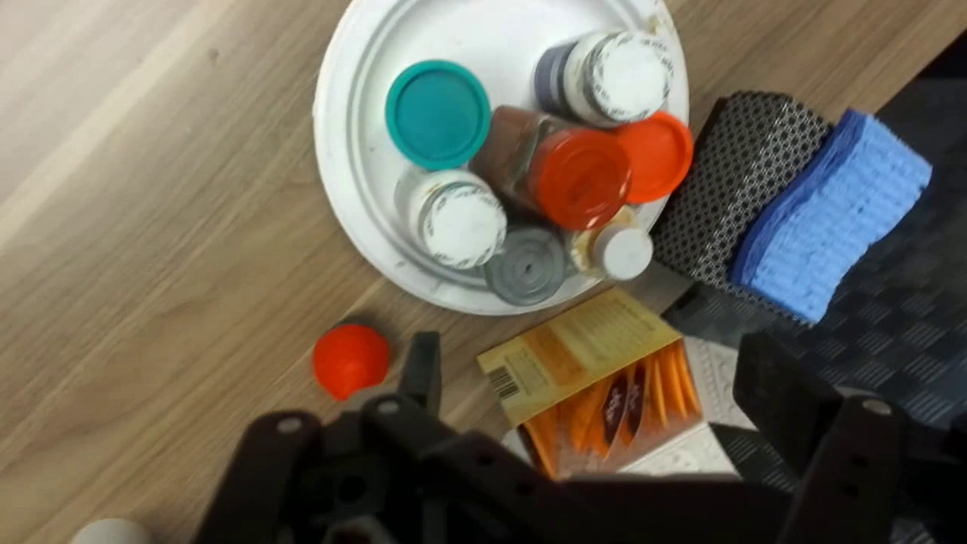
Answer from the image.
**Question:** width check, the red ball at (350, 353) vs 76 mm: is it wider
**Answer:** Nope

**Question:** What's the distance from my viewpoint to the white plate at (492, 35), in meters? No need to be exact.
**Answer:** 0.31

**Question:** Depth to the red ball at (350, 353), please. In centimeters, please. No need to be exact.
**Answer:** 31

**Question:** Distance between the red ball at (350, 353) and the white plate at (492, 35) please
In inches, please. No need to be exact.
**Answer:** 8

